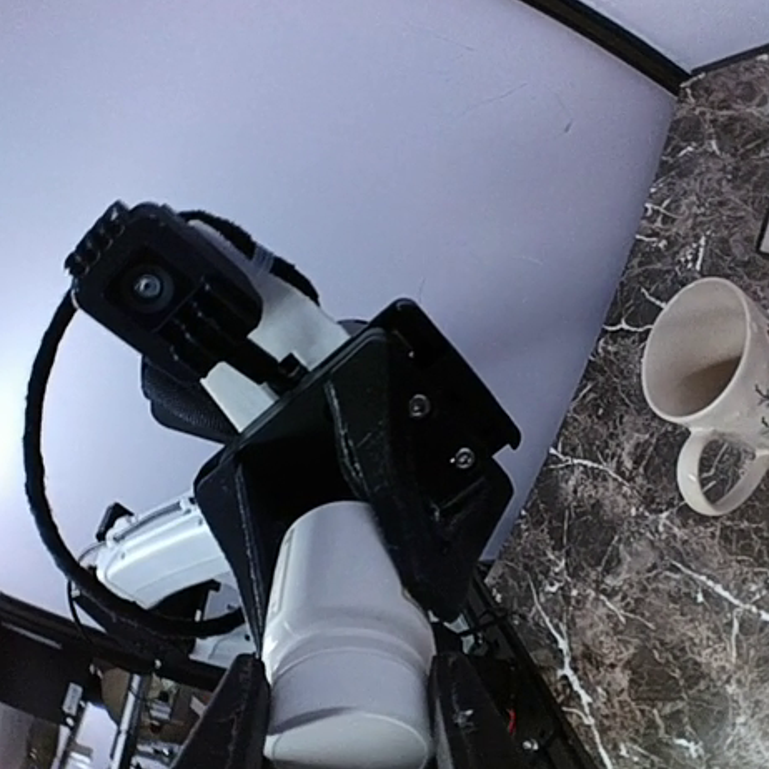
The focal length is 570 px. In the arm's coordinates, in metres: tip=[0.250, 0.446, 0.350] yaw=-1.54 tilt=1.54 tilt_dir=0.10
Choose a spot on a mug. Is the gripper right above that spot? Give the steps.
Mug: at (753, 396)
Going straight down, the gripper lands: right of the picture
Offset right in the picture ~ 0.050 m (measured parallel to the ground, though from here the point appears left of the landing spot)
Offset up in the picture ~ 0.172 m
Picture right, in the arm's axes = (cos(yaw), sin(yaw)) = (cos(-1.54), sin(-1.54)) = (0.031, -1.000)
Picture up, in the arm's axes = (-sin(yaw), cos(yaw)) = (1.000, 0.031)
Move = offset right * picture right + offset up * picture up = 0.050 * (0.031, -1.000) + 0.172 * (1.000, 0.031) = (0.174, -0.045) m
Target = tip + move = (0.250, 0.446) + (0.174, -0.045) = (0.424, 0.401) m
Length of the move = sqrt(0.174**2 + (-0.045)**2) = 0.180 m
Lined up (within 0.02 m)? 0.180 >= 0.02, so no
